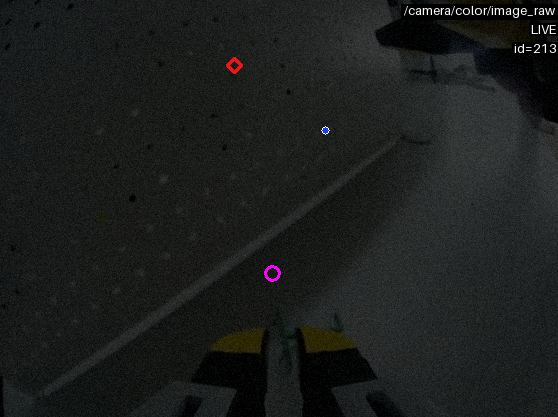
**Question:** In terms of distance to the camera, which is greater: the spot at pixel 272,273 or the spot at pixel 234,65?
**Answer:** spot at pixel 272,273

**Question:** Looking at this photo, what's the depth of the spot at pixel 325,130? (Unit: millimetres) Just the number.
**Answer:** 236

